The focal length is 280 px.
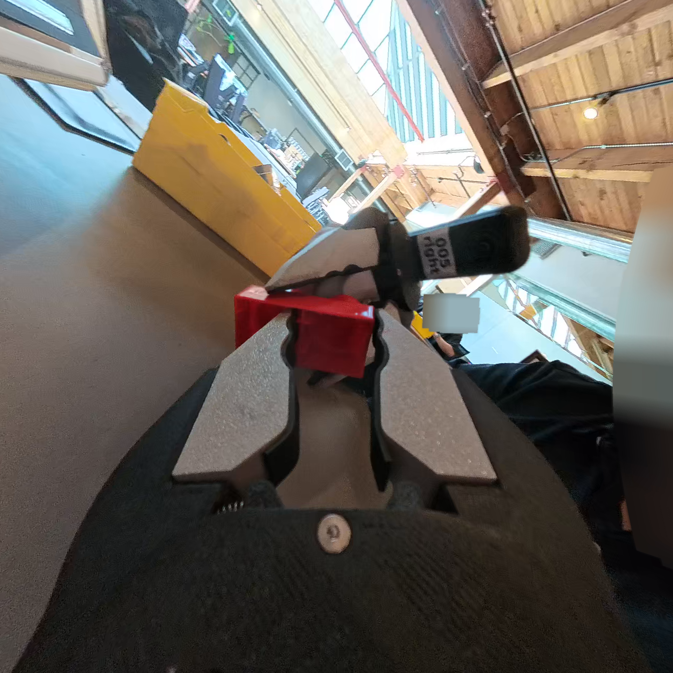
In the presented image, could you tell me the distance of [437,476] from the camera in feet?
0.20

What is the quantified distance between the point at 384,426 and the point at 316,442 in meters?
0.19

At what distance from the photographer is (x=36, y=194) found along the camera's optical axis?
19.9 centimetres

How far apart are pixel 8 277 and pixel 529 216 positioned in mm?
5562

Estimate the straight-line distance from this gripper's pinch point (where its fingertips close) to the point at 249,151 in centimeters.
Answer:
50.5

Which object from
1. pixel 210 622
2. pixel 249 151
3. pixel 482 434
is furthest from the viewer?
pixel 249 151

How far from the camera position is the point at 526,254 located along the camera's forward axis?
19.0 cm

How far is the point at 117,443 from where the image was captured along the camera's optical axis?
132 mm

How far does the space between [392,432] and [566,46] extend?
3943 millimetres

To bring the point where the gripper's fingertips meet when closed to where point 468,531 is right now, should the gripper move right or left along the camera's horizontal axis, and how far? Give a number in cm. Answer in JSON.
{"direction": "right", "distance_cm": 2.4}

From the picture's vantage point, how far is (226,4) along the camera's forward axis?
16.317ft

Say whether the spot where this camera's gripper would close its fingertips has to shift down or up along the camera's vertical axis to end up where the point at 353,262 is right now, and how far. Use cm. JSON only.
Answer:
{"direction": "up", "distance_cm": 3.0}

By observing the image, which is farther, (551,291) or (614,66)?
(551,291)

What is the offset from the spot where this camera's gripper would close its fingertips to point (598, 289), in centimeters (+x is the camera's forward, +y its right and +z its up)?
(328.5, 318.5, 56.4)

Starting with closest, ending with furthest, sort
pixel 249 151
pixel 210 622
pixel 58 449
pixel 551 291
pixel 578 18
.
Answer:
pixel 210 622
pixel 58 449
pixel 249 151
pixel 578 18
pixel 551 291

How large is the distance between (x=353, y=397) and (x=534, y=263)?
485.4 centimetres

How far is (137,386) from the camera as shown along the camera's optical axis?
0.16m

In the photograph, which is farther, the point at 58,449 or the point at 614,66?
the point at 614,66

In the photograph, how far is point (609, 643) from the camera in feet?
0.14

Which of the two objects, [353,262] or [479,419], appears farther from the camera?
[353,262]

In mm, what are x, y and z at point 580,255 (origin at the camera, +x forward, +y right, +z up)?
(3811, 3290, 1100)

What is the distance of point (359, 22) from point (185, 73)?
3.07m

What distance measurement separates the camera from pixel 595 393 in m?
0.36

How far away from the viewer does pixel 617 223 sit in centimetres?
352.0

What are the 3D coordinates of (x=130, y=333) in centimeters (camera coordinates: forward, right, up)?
(17.9, -13.1, 0.2)

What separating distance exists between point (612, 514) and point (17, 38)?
1.751 feet

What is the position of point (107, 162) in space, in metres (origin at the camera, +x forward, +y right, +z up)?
(0.308, -0.250, 0.190)
